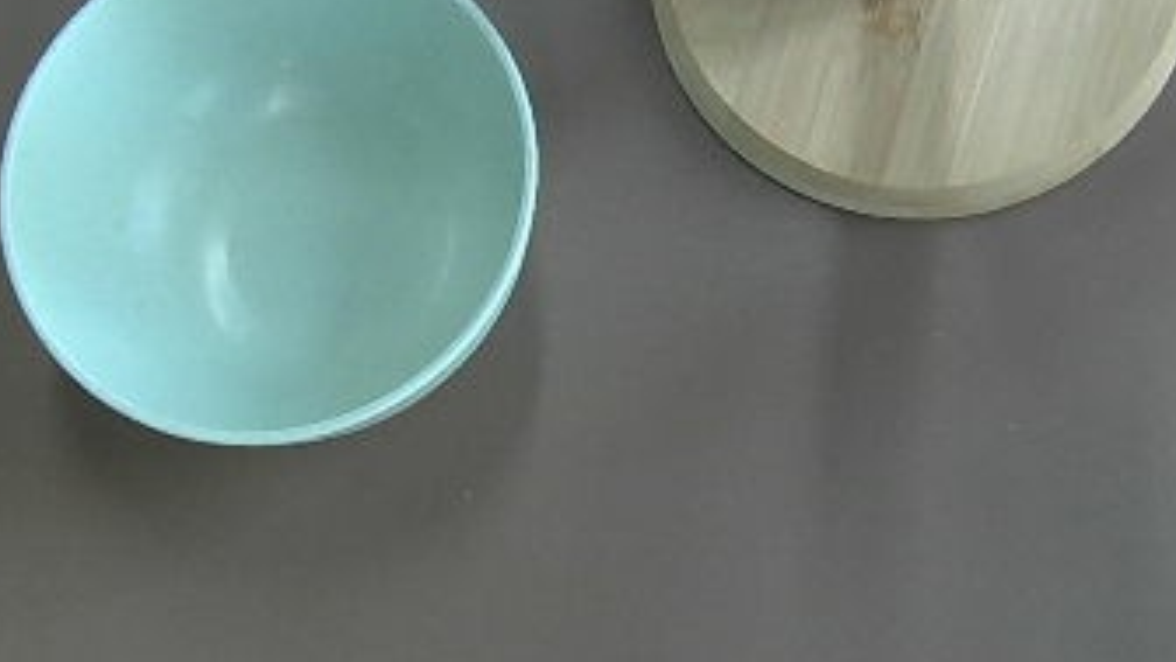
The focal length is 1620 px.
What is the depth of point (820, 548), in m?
0.427
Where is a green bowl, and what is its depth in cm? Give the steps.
Location: (271, 152)
Edge pixels: (1, 183), (533, 183)
Span in the image = 533 - 1 = 532 px
Real span ≈ 13.2 cm
Depth = focal length × real span / span in the image = 1620 × 13.2 / 532 = 40.2 cm
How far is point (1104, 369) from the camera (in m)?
0.430
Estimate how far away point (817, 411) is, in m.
0.434
